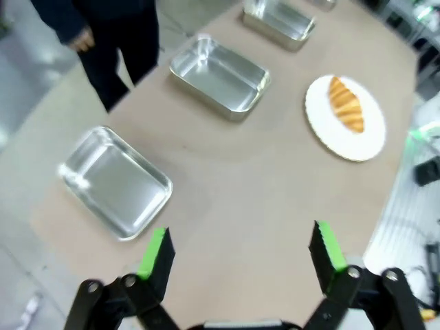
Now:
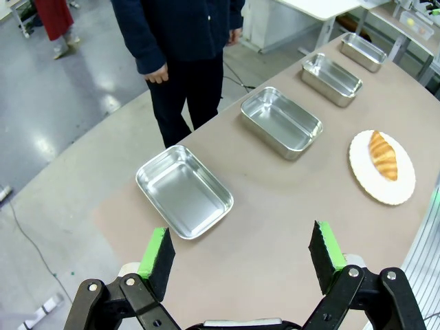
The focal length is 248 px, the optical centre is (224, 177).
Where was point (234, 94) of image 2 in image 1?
[175, 45]
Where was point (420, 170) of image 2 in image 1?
[388, 117]
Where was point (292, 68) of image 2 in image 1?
[232, 12]
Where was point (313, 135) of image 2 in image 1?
[261, 87]
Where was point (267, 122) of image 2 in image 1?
[206, 77]
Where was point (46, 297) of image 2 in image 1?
[27, 299]
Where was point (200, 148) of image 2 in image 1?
[129, 122]
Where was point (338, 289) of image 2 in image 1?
on the gripper
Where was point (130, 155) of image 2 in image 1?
[75, 129]
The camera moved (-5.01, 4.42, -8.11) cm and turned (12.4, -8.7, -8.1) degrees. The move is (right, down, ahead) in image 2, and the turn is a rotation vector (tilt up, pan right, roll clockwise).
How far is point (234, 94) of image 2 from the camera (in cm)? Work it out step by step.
Same point in image 1: (175, 45)
Lens distortion: too large to triangulate
Depth by eye ~ 184.8 cm
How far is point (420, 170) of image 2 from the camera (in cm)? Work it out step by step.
Same point in image 1: (388, 117)
Lens distortion: too large to triangulate
Depth by eye ~ 58.8 cm
